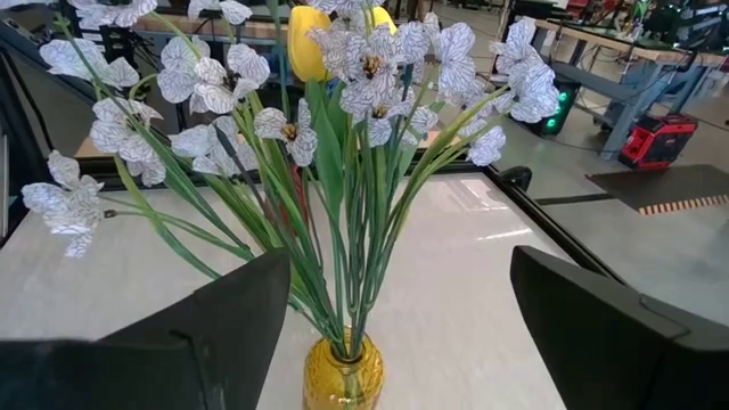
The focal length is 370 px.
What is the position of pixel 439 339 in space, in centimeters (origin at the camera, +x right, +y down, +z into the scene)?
(8.1, 14.7, 39.5)

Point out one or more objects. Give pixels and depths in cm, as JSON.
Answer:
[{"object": "yellow vase", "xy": [343, 376], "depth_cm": 25.8}]

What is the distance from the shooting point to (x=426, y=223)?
0.569 meters

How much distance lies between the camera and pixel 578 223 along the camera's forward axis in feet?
7.497

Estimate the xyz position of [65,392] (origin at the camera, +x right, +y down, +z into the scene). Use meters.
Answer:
(-0.029, 0.019, 0.036)

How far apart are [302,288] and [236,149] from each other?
8.7 centimetres

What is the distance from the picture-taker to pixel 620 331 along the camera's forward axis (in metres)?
0.067

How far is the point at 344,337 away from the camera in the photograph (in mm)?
258

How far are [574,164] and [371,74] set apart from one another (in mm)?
3339

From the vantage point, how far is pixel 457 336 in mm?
402

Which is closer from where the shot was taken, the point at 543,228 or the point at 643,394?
the point at 643,394

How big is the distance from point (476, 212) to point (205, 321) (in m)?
0.587

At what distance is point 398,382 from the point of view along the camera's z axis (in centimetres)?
35.1

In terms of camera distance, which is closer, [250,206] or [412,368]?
[250,206]

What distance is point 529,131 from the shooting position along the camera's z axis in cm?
351.0

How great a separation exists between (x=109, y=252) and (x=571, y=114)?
13.814ft

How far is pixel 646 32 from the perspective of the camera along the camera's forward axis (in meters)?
2.970
